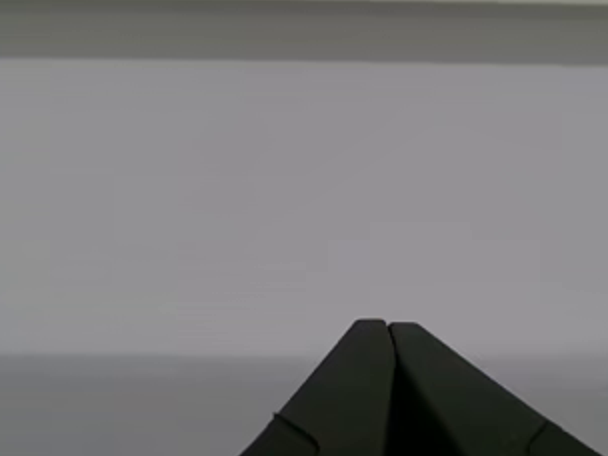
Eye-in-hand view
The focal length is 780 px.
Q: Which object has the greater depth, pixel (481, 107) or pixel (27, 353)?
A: pixel (27, 353)
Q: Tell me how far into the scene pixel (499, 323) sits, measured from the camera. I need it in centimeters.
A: around 59.7cm
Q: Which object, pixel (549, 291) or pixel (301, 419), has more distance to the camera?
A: pixel (549, 291)
